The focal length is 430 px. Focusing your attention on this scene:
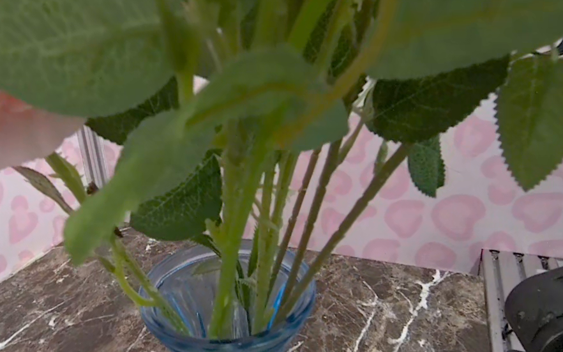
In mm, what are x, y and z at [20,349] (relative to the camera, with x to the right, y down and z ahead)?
(-341, 211, 496)

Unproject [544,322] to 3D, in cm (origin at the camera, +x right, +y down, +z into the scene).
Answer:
(19.1, 10.4, 34.6)

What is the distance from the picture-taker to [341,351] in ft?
1.656

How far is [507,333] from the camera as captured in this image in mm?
535

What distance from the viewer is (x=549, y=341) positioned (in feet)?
1.088

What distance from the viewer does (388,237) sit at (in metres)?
0.752

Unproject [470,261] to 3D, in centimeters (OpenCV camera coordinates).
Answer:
(28.8, 12.9, 72.2)

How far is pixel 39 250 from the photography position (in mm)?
758

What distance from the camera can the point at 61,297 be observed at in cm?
60.1

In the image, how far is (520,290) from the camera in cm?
38.5

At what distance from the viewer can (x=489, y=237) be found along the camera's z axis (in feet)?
2.304

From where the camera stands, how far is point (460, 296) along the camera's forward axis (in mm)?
599
